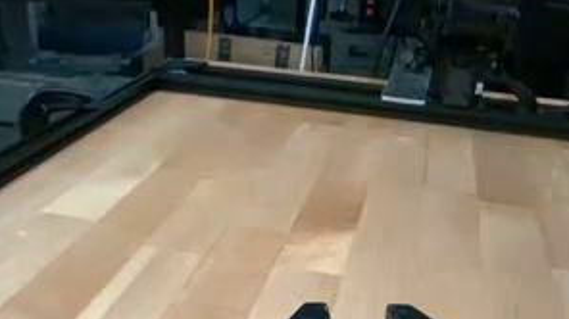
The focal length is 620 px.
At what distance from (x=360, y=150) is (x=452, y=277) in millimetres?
236

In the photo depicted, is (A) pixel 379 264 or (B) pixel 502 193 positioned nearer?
(A) pixel 379 264

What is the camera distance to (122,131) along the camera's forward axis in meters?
0.641

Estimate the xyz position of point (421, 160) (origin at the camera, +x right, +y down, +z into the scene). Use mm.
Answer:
(134, 2, 613)

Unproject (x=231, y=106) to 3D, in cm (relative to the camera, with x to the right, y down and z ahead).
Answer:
(-6.3, -6.1, 74.7)

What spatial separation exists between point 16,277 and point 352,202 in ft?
0.865

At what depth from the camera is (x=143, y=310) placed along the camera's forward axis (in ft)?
1.186

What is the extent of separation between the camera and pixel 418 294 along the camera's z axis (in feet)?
1.293

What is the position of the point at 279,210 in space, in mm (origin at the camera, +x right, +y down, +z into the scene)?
(-4, 41, 497)

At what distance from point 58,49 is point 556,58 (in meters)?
2.657

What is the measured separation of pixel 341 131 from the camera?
68.0 cm

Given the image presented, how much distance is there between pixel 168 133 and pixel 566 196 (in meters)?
0.385

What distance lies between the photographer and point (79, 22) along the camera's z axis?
3.085m

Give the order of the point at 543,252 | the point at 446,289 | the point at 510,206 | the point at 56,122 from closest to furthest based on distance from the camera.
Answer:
the point at 446,289 → the point at 543,252 → the point at 510,206 → the point at 56,122

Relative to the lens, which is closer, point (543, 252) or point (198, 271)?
point (198, 271)

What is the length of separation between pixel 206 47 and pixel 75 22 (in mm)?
639

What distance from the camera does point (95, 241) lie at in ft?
1.422

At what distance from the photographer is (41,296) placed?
0.368 m

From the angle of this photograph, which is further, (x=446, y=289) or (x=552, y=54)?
(x=552, y=54)

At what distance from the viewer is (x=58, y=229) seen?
17.53 inches

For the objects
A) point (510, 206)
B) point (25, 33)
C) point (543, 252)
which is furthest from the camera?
point (25, 33)

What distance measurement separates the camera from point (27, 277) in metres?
0.387

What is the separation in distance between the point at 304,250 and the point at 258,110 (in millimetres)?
325
